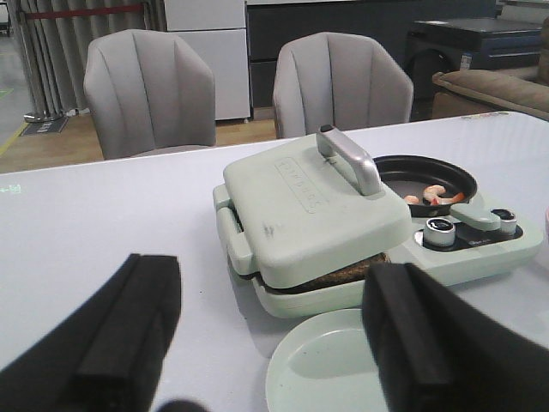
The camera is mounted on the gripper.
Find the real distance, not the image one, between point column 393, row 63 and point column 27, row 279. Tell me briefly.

Estimated: 1.24m.

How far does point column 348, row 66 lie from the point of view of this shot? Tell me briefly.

About 1.46m from the camera.

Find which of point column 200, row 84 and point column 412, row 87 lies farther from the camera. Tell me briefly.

The more distant is point column 200, row 84.

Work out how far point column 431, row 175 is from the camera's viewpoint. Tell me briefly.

0.65m, roughly.

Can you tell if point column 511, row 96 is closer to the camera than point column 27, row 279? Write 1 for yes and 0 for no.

0

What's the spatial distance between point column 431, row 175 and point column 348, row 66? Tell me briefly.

That's roughly 0.90m.

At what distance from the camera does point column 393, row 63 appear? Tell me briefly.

I'd say 1.41m.

